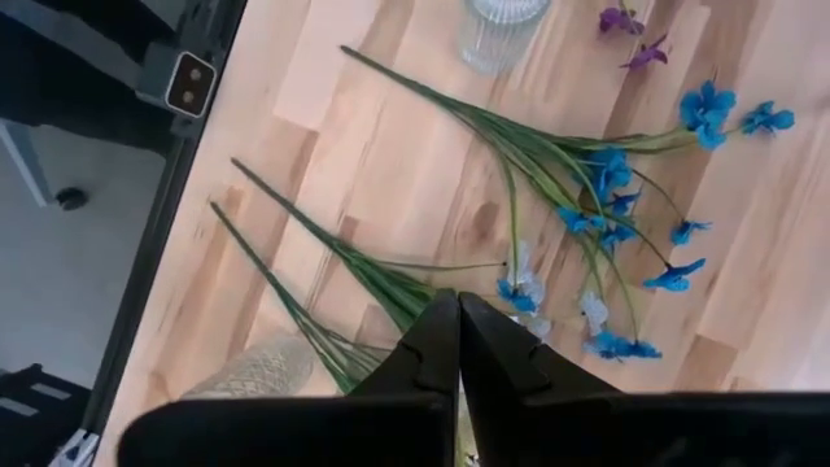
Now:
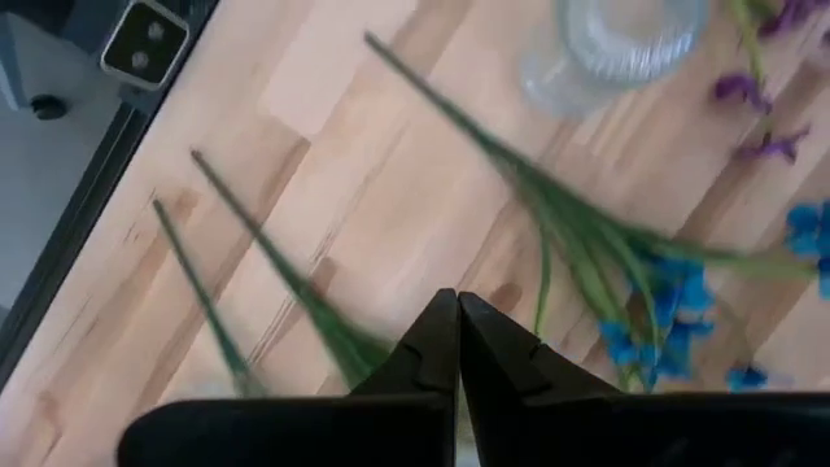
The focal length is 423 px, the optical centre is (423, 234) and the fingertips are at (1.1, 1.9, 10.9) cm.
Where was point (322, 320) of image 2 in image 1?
[354, 263]
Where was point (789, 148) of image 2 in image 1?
[660, 53]
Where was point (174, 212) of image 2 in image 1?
[226, 207]
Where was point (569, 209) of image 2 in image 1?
[517, 135]
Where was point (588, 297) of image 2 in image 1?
[547, 195]
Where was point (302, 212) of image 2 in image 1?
[322, 186]
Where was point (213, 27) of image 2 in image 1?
[230, 66]
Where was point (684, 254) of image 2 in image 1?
[607, 144]
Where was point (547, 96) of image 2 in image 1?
[481, 59]
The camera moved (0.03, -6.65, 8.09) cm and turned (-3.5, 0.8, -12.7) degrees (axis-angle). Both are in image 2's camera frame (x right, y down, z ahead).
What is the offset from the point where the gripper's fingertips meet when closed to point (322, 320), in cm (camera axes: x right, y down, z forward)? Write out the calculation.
Match in image 1: (354, 263)
Lens distortion: small
Without the rotation = (354, 263) rotated by (3.5, -0.8, 12.7) degrees = (346, 221)
Parallax in y = 221 - 320 = -99 px
Pixels from centre = 221 - 234 = -13 px
Depth = (focal length * move down - pixels from centre * move ahead) / parallax = (423 * (-6.65) - (-13) * 8.09) / (-99) = (-2812.95 - (-105.17)) / (-99) = -2707.78 / (-99) = 27.4 cm
Right of the camera = (x - centre x) * depth / focal length = (322 - 423) * 27.4 / 423 = -6.5 cm
Down from the camera = (y - centre y) * depth / focal length = (320 - 234) * 27.4 / 423 = 5.6 cm
Offset = (right, down, depth) - fingertips = (-6.5, 5.6, 27.4) - (1.1, 1.9, 10.9) = (-7.6, 3.7, 16.5) cm
Between the fingers? no
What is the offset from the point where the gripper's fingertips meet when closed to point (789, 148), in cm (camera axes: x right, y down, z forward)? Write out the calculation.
Match in image 1: (660, 53)
Lens distortion: small
Without the rotation = (660, 53) rotated by (3.5, -0.8, 12.7) degrees = (695, 81)
Parallax in x = 695 - 789 = -94 px
Pixels from centre = 695 - 423 = 272 px
Depth = (focal length * move right - pixels from centre * move ahead) / parallax = (423 * 0.03 - 272 * 8.09) / (-94) = (12.69 - 2200.48) / (-94) = -2187.79 / (-94) = 23.3 cm
Right of the camera ~ 20.4 cm
Down from the camera ~ -4.8 cm
Offset = (right, down, depth) - fingertips = (20.4, -4.8, 23.3) - (1.1, 1.9, 10.9) = (19.3, -6.7, 12.4) cm
Between the fingers? no
